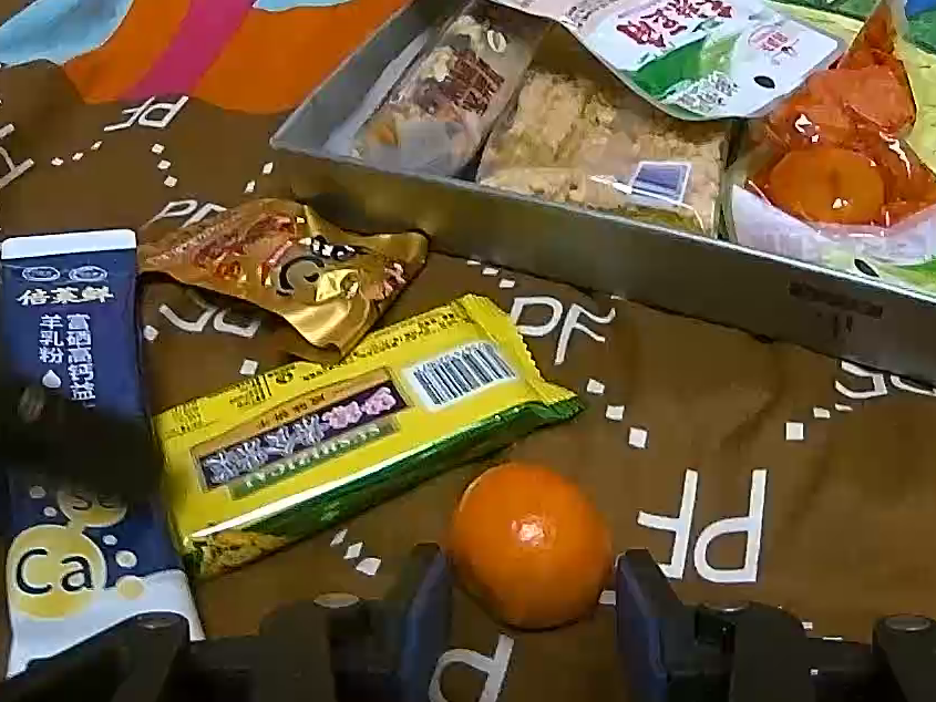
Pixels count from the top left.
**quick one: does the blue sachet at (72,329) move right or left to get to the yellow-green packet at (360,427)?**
right

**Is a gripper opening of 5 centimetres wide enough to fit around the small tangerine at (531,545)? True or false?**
true

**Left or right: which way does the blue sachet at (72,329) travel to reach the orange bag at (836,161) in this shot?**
right

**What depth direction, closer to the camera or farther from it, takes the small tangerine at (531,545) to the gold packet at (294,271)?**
farther

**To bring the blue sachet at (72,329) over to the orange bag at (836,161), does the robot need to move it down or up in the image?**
up

